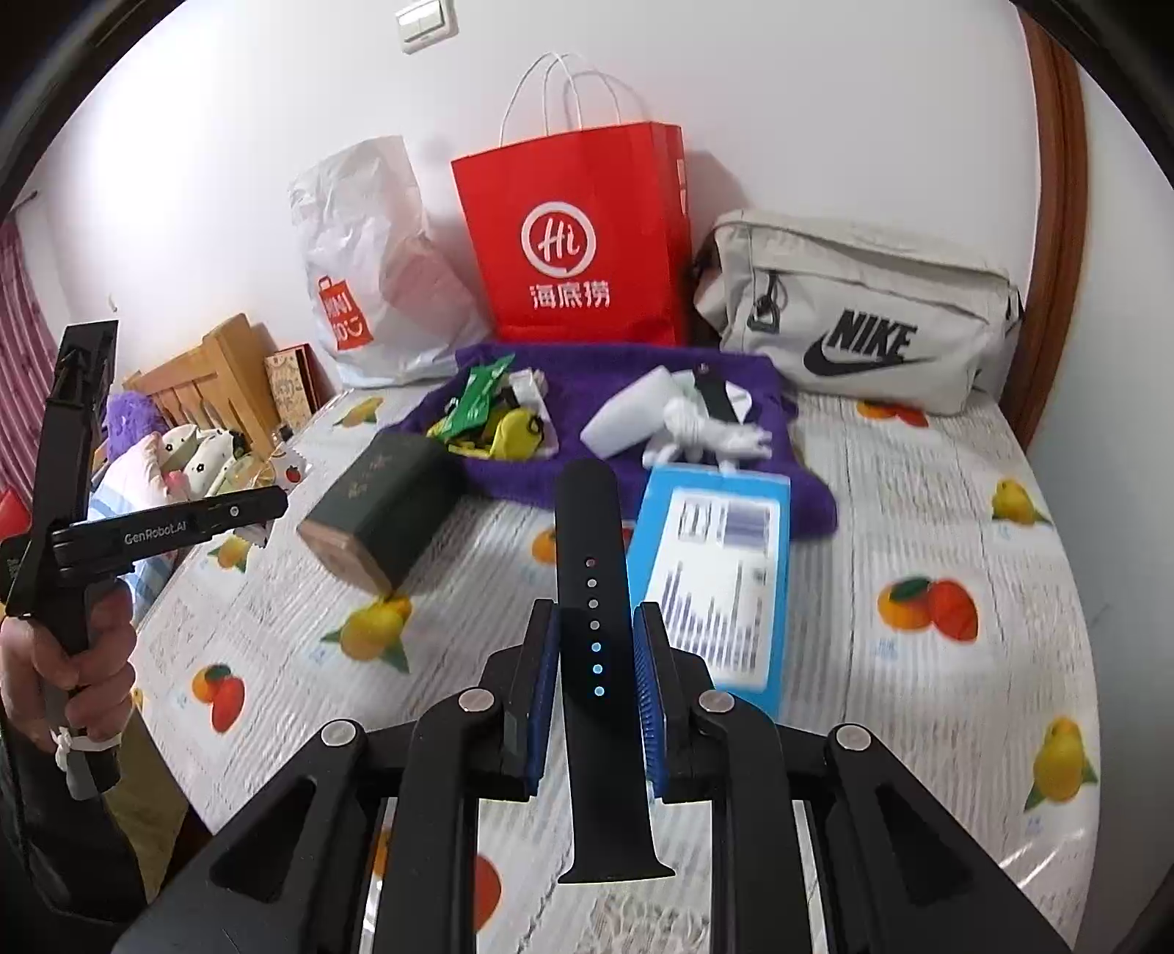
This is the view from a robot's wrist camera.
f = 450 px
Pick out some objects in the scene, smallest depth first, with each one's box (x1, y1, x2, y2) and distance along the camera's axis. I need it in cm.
- blue and white box: [627, 465, 790, 720]; 23.4 cm
- dark green box: [298, 430, 465, 596]; 28.5 cm
- white Nike bag: [695, 210, 1021, 415]; 34.5 cm
- green snack packet: [428, 354, 514, 443]; 38.9 cm
- red paper bag: [453, 122, 691, 345]; 40.7 cm
- white plastic bag: [291, 136, 486, 387]; 44.9 cm
- purple towel: [394, 343, 837, 539]; 49.0 cm

